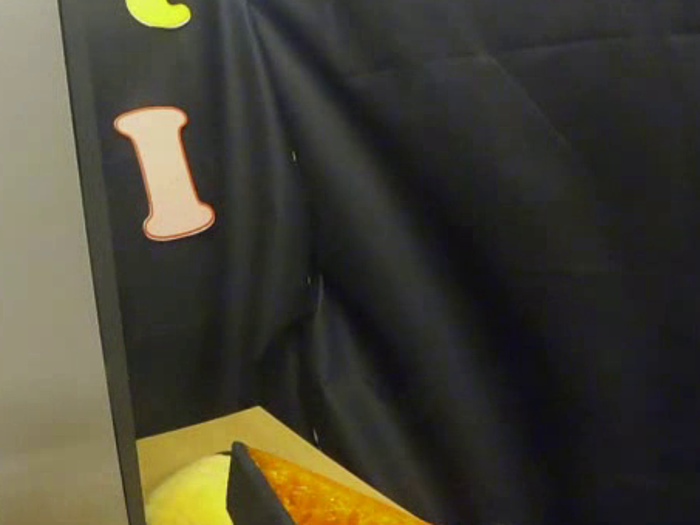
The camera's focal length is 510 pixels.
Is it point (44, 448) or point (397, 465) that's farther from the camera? The more distant is point (397, 465).
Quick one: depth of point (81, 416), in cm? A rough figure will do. It's about 30 cm away.
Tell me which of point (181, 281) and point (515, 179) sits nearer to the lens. Point (515, 179) is the nearer one.
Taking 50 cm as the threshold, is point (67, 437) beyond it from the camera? no
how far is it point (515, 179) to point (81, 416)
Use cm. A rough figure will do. About 72 cm.
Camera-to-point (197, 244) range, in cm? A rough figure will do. The depth is 97 cm.
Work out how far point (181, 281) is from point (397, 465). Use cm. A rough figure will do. About 70 cm.
